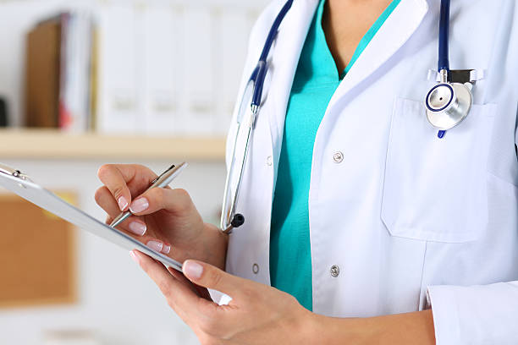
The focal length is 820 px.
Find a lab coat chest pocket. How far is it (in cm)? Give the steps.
Pixel: (436, 176)
Endpoints: (422, 105), (431, 240)
Span in pixels = √((431 - 422)² + (240 - 105)²) = 135 px
True span ≈ 14.9 cm
Depth = focal length × true span / span in pixels = 820 × 14.9 / 135 = 90.5 cm
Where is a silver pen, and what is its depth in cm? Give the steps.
Pixel: (154, 183)
Endpoints: (110, 226), (184, 161)
Span in pixels = √((184 - 110)² + (226 - 161)²) = 98 px
True span ≈ 11.8 cm
Depth = focal length × true span / span in pixels = 820 × 11.8 / 98 = 98.7 cm
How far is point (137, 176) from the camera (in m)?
1.002
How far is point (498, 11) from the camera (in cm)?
92.6
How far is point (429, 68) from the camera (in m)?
0.944
